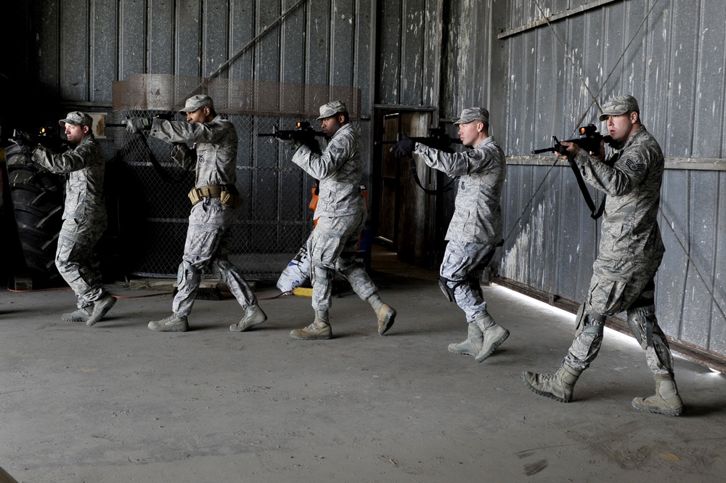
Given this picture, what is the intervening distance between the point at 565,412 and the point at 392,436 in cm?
118

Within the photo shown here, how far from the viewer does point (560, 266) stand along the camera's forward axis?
24.7 ft

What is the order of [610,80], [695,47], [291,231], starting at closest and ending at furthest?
[695,47], [610,80], [291,231]

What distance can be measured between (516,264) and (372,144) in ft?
8.71

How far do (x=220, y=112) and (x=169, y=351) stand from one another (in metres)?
3.76

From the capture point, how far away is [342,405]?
443 centimetres

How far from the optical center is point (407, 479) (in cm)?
344

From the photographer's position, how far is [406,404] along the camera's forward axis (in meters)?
4.47

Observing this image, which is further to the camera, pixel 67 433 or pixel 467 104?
pixel 467 104

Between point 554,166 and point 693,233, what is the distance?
2185 mm

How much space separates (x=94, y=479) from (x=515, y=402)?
2.56 metres

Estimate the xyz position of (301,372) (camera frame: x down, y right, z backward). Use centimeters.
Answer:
(94, -44, -509)

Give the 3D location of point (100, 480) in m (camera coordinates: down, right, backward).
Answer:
(1.12, -1.23, -3.32)

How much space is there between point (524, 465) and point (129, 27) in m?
7.80

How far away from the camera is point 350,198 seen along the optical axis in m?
5.99

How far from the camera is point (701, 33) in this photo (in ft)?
18.4

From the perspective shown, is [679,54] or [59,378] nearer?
[59,378]

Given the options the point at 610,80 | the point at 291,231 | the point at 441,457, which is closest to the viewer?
the point at 441,457

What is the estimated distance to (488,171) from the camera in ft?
17.6

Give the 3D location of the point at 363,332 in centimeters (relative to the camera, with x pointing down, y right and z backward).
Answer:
(82, 0, -637)

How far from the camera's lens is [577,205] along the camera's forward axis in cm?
718

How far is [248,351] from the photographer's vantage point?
18.4 ft

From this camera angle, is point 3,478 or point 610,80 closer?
point 3,478
